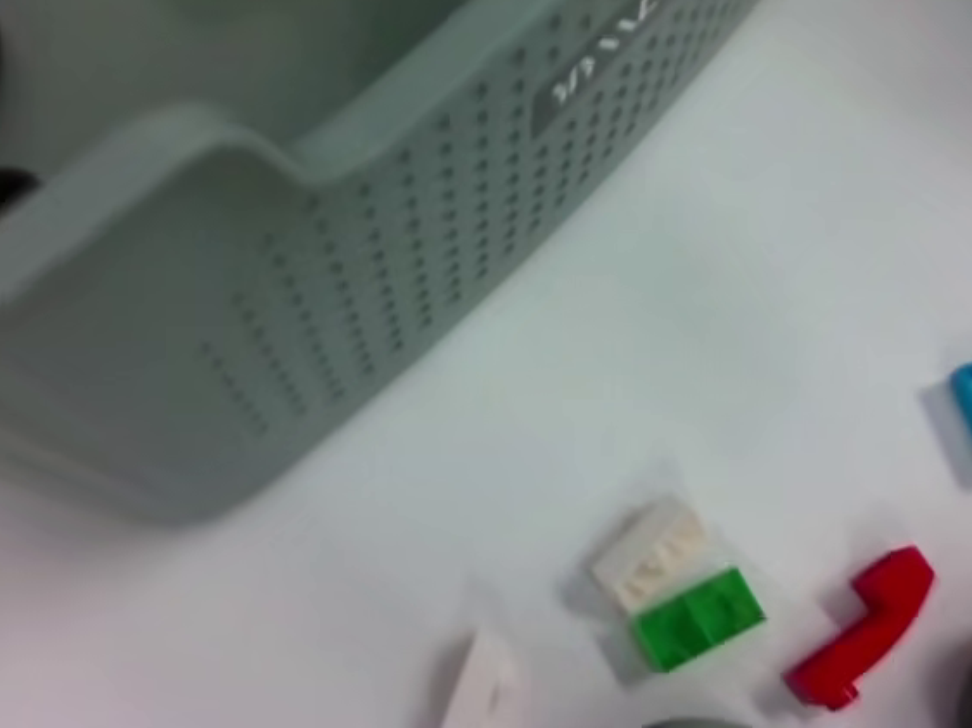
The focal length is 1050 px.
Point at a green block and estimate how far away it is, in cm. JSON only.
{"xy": [711, 614], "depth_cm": 28.6}
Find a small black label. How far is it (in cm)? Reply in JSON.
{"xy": [576, 78], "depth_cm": 23.8}
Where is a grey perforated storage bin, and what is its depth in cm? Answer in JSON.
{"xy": [142, 343], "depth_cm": 17.2}
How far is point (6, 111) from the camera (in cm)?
35.2
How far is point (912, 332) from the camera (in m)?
0.322
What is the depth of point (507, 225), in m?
0.276
